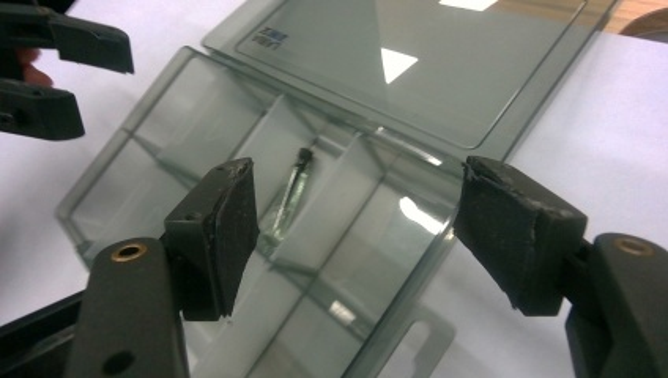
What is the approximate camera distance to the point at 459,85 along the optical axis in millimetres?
177

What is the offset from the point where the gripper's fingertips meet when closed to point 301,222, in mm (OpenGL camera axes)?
(-22, -7, -26)

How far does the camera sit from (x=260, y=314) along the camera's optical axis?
148 mm

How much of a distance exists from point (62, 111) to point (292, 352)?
0.487ft

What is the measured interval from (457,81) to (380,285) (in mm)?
112

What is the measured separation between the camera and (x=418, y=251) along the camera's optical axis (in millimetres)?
155

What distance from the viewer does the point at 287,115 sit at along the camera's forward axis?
172 mm

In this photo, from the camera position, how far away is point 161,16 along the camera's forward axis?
1.082 feet

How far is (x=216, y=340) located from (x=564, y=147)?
6.50 inches

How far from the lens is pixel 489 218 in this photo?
8.7cm

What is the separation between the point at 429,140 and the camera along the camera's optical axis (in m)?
0.172

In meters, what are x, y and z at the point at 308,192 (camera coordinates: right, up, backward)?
(-0.014, -0.002, -0.188)

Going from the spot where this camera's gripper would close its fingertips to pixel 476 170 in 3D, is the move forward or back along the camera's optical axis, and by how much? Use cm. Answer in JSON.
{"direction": "back", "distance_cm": 2.1}

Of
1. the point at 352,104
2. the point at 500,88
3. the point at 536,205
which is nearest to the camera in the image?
the point at 536,205

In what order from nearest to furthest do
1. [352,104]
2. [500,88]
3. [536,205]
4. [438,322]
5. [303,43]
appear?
[536,205] → [438,322] → [500,88] → [352,104] → [303,43]

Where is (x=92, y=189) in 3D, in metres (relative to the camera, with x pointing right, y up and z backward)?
(-0.149, -0.001, -0.209)

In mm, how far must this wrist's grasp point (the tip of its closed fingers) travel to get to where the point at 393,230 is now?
56

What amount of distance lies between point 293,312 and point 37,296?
215mm

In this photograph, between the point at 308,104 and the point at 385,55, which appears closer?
the point at 308,104

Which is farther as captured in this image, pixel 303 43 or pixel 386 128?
pixel 303 43

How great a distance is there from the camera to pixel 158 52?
12.07 inches

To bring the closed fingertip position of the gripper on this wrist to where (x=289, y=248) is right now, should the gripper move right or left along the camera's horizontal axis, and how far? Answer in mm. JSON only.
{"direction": "left", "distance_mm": 27}

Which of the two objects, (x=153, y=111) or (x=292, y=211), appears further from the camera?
(x=153, y=111)

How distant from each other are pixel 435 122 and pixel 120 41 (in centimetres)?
17.9

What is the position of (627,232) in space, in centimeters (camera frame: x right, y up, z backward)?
(11.1, -1.6, -12.8)

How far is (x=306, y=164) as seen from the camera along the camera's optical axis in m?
0.191

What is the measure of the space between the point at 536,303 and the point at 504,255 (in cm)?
1.2
